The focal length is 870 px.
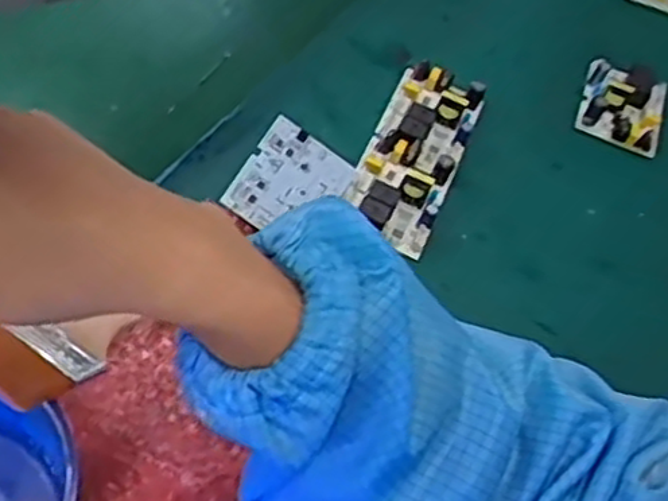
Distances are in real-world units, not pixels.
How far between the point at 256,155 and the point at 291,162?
0.02 meters

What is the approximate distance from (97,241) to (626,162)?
1.592ft

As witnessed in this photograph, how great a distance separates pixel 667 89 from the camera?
26.89 inches

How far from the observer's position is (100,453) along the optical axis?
430 millimetres

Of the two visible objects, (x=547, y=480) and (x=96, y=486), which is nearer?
(x=547, y=480)

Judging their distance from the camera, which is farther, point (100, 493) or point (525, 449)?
point (100, 493)

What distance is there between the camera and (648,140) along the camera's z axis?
66.3 centimetres

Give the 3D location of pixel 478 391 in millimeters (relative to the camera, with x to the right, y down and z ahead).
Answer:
(61, 59, 366)

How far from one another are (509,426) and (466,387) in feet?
0.08

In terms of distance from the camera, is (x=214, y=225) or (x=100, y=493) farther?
(x=100, y=493)

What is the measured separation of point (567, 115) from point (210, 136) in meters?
0.28

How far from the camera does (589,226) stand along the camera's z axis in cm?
61.1

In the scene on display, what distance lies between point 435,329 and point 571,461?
0.290ft

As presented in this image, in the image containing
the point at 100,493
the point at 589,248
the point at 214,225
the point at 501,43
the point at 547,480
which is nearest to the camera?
the point at 214,225

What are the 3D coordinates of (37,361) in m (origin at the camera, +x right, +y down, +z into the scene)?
(-0.131, 0.049, 0.383)

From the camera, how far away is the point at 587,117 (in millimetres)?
661

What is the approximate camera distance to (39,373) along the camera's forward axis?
0.38 meters

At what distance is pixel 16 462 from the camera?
1.404 ft

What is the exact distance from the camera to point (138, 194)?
29.6 cm

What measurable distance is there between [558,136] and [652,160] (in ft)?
0.25

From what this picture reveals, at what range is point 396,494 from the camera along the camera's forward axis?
349 millimetres

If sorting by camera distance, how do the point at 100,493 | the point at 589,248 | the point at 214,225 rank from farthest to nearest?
the point at 589,248 → the point at 100,493 → the point at 214,225

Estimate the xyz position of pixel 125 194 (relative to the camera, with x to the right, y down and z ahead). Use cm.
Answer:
(-7.0, -1.9, 29.1)
